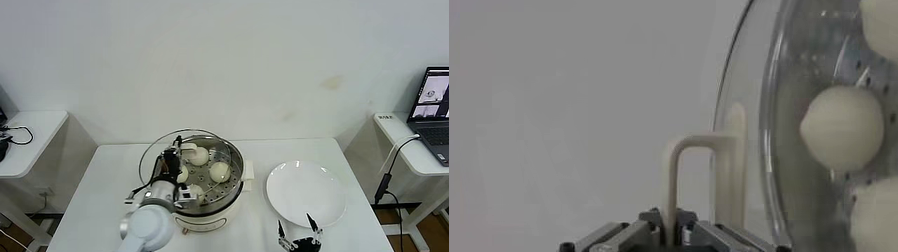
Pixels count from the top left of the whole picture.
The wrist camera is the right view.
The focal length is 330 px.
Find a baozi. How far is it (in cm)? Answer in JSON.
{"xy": [842, 128], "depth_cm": 26.6}
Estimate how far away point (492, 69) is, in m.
0.540
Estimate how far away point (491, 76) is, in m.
0.541
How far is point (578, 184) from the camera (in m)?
0.554
